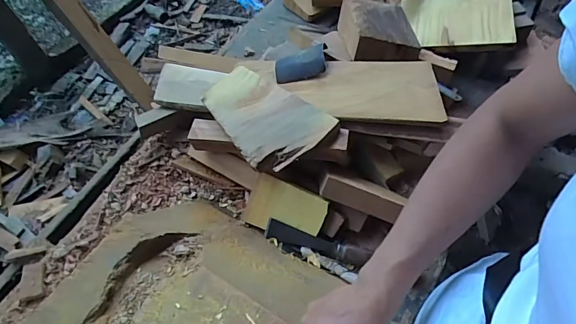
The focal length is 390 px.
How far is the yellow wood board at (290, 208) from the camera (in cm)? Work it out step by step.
Endpoints: (249, 195), (322, 225)
True size: about 13.7 cm
Size in pixels = sqrt((322 - 249)^2 + (225 - 195)^2) = 79 px
Distance from the camera = focal length * true size / size in pixels = 390 * 13.7 / 79 = 67.6 cm
